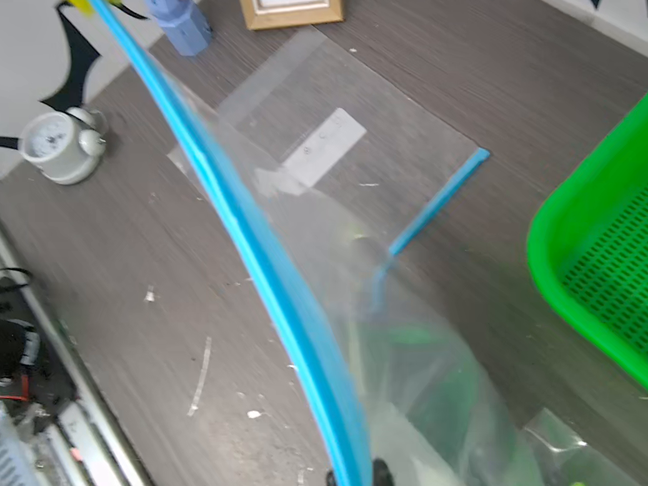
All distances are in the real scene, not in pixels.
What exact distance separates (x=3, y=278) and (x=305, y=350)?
2.169ft

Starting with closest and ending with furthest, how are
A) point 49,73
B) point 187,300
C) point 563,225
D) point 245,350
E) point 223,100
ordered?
point 563,225 → point 245,350 → point 187,300 → point 223,100 → point 49,73

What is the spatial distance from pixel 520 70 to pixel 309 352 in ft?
1.769

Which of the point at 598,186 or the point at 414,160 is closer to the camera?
the point at 598,186

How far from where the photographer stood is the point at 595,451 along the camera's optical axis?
34.8 centimetres

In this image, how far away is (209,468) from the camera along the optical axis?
0.443m

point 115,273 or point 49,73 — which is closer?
point 115,273

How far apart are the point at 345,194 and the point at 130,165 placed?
31.4cm

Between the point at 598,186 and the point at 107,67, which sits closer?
the point at 598,186

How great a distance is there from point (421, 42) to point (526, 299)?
34.5 centimetres

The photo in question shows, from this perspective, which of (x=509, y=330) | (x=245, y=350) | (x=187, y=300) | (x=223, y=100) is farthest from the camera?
(x=223, y=100)

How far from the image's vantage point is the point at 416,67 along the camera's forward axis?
54.0 cm

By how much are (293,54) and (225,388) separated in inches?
16.56

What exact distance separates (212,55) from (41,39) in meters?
0.249

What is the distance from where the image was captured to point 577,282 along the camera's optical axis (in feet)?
1.287

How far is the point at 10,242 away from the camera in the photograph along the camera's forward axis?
2.052 feet

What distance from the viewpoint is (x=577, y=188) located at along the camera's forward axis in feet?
1.097

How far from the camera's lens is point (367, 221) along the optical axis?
486 millimetres

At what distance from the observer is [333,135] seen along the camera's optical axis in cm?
53.8

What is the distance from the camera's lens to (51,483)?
48.2cm

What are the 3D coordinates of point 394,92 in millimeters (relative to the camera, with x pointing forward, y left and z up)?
(535, -93, 182)

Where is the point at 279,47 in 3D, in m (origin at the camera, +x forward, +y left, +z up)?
(0.610, 0.060, 0.261)

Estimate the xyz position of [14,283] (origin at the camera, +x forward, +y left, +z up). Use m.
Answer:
(0.580, 0.390, -0.047)
